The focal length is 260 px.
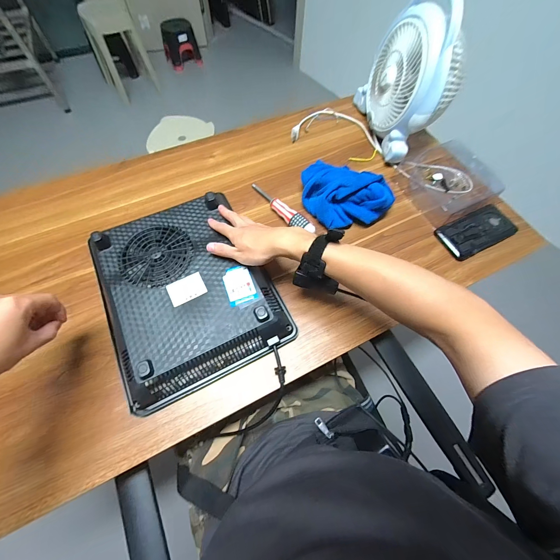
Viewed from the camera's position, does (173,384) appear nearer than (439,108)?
Yes

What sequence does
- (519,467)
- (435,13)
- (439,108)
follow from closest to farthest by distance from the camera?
1. (519,467)
2. (435,13)
3. (439,108)

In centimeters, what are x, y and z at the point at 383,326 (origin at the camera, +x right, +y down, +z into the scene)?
(18.0, 8.2, 45.4)

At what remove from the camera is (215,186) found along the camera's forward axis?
582 millimetres

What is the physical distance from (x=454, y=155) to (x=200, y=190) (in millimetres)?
611

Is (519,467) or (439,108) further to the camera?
(439,108)

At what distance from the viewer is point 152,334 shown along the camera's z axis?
15.23 inches

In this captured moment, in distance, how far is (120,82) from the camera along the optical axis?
176.9 centimetres

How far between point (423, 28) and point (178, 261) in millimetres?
629

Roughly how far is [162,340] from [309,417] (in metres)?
0.312

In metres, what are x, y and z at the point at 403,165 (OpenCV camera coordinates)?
(0.289, -0.266, 0.609)

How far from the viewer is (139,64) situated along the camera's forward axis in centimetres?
203.6

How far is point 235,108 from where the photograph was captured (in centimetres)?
231.1

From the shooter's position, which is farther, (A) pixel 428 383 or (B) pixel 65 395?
(A) pixel 428 383

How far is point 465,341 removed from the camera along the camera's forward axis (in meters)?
0.262

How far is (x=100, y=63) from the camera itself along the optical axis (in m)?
1.820

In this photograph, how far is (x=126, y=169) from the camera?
1.937 ft

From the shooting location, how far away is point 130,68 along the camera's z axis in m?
2.002

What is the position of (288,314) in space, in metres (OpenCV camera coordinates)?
(0.014, 0.059, 0.446)

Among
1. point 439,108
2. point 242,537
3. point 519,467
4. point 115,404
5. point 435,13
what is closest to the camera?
point 519,467

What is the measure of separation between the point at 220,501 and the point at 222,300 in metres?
0.320

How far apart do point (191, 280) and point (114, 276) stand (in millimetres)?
129

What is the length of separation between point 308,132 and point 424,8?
300 millimetres
